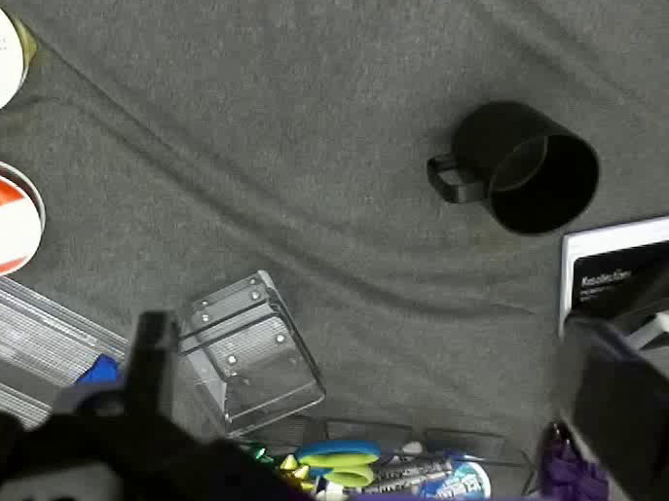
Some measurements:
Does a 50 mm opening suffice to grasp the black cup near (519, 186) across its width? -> no
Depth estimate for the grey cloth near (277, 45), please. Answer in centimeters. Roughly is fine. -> 57 cm
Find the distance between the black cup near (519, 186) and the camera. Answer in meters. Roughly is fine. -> 0.62 m
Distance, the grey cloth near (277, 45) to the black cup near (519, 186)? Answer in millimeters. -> 242 mm
